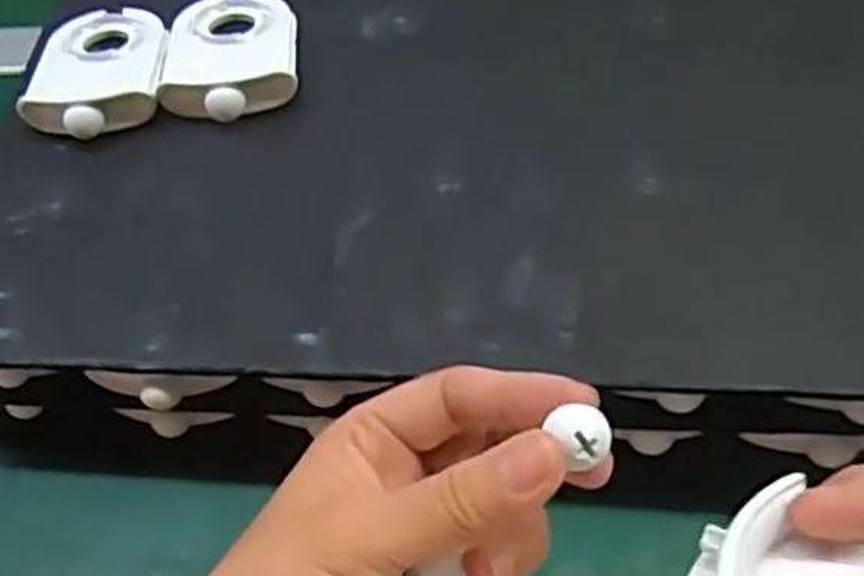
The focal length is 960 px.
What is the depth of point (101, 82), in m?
0.418
